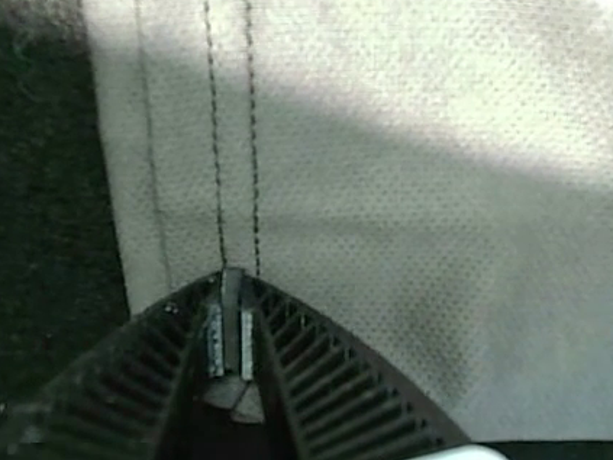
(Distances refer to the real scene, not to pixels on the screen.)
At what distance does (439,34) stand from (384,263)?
1.78 inches

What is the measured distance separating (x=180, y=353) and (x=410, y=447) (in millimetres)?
38

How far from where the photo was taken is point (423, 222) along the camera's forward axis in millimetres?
129

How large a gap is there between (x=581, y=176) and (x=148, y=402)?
3.60 inches

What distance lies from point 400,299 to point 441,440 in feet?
0.155

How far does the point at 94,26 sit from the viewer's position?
11.6cm

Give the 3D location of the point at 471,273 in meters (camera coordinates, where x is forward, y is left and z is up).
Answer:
(0.133, -0.033, -0.009)

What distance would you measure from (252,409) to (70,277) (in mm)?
45

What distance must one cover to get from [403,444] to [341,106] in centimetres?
6.1

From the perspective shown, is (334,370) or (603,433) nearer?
(334,370)

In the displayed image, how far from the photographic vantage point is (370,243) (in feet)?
0.427

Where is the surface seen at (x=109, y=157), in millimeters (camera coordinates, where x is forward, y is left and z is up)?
(123, 37, 14)

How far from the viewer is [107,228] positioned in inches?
5.06

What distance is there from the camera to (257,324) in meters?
0.115

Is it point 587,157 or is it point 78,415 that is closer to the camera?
point 78,415

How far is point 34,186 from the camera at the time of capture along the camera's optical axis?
126mm

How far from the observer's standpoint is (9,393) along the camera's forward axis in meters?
0.140

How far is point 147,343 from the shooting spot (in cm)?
10.5

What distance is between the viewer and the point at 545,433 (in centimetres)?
14.9

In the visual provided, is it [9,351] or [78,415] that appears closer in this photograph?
[78,415]

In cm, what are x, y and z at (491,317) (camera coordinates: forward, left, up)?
(13.6, -3.7, -1.7)
